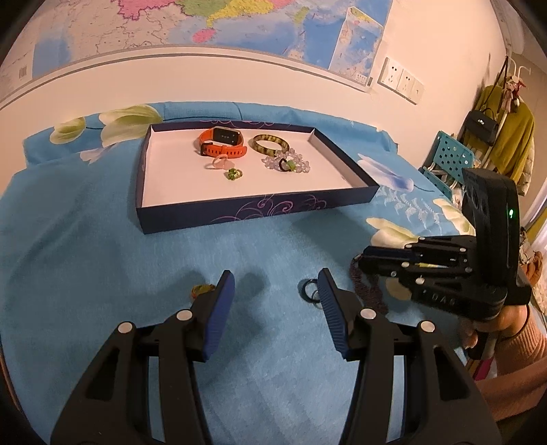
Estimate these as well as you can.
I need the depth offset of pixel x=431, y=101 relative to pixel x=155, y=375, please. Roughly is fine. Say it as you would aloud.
Four hundred seventy-two millimetres.

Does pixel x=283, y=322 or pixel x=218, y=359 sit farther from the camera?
Pixel x=283, y=322.

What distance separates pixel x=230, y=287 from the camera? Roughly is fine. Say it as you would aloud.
One hundred ten millimetres.

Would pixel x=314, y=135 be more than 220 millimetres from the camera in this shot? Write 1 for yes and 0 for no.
1

